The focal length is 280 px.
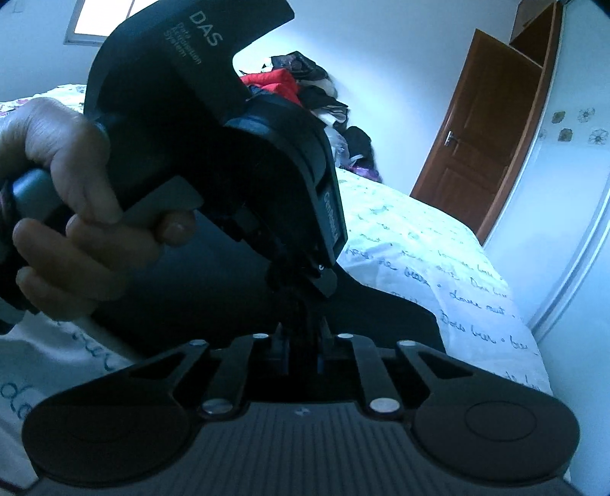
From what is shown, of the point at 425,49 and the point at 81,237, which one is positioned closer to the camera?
the point at 81,237

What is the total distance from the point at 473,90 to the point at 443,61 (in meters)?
0.40

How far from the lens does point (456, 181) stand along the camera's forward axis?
2196mm

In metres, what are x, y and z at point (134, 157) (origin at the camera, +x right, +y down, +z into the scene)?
(-0.067, -0.040, 0.092)

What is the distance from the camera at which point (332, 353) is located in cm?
9.2

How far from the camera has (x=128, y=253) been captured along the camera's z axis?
101 mm

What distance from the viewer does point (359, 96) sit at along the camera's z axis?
2.27 m

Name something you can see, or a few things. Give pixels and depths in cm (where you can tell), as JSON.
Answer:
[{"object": "brown door", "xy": [483, 130], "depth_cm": 192.4}, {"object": "pants", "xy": [381, 316]}]

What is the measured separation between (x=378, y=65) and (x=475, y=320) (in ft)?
8.48

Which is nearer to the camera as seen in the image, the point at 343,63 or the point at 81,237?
the point at 81,237

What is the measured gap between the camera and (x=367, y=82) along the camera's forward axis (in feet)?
7.20

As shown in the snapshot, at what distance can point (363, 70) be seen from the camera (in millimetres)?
2158

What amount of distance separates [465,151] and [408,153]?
1.725 feet

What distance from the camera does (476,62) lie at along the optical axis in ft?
5.54

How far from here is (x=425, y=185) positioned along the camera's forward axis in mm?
2307

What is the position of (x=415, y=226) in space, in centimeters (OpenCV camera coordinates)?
(24.0, -7.3, 59.1)

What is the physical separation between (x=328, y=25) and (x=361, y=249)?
2722 mm
